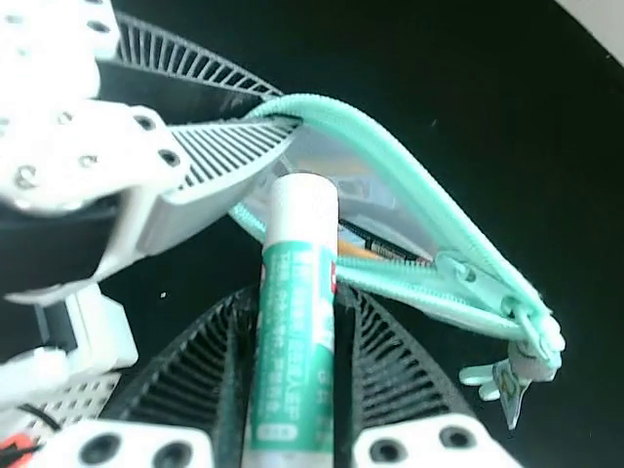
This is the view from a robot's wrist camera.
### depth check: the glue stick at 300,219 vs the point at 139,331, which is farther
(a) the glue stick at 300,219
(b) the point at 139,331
b

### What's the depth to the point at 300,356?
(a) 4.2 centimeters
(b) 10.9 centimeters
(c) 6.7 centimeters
b

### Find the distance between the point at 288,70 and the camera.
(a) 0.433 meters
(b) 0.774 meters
a

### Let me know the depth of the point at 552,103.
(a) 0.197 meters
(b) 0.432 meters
b

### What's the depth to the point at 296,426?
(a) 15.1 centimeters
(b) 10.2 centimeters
b

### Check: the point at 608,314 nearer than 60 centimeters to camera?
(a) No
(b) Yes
b

